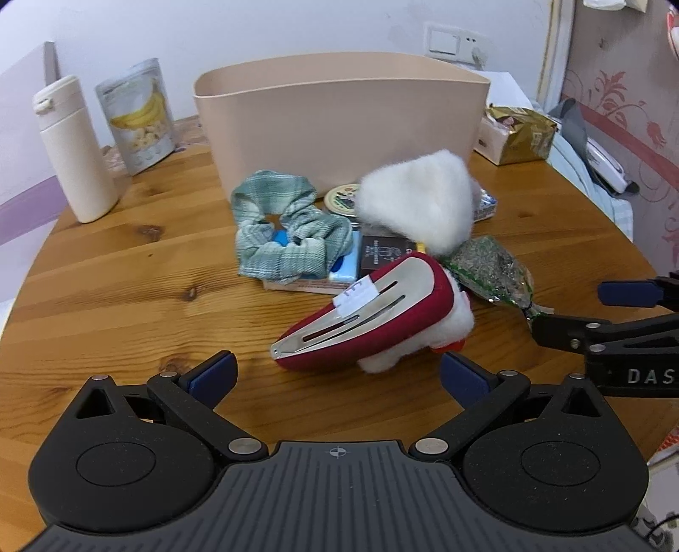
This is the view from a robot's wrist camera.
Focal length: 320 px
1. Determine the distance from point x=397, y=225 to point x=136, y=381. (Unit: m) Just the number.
0.199
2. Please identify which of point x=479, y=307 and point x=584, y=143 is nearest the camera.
point x=479, y=307
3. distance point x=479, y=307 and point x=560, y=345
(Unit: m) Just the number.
0.068
